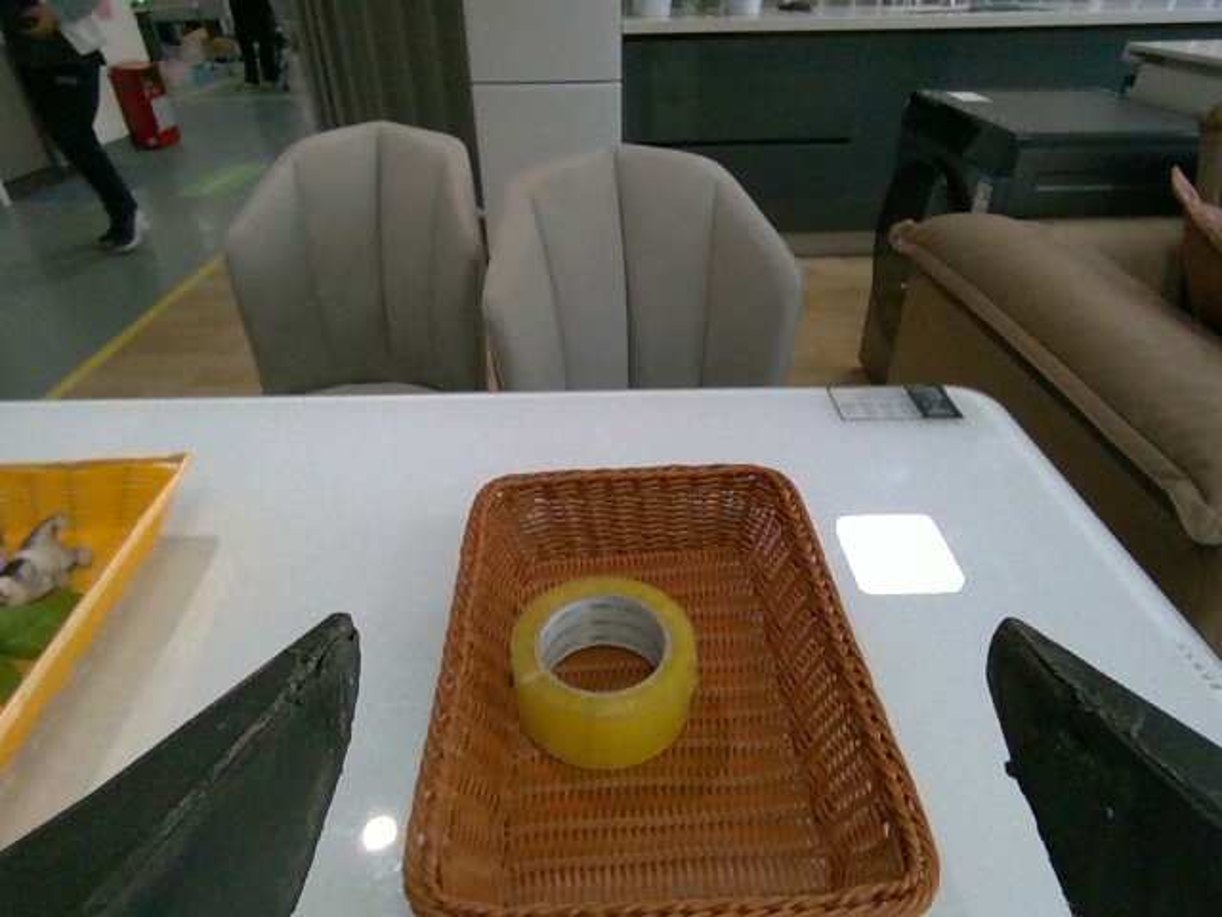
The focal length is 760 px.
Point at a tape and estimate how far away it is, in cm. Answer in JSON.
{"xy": [608, 730], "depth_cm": 41.7}
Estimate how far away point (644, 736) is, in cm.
42.9
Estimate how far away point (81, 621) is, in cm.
48.6
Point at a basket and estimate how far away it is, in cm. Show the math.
Position in the image: (778, 807)
Edge pixels: (436, 691), (873, 691)
Span in the image = 873 - 436 = 437 px
Physical span: about 24.3 cm
Distance from the camera = focal length * physical span / span in the image = 760 * 24.3 / 437 = 42.3 cm
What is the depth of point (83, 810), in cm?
6.5
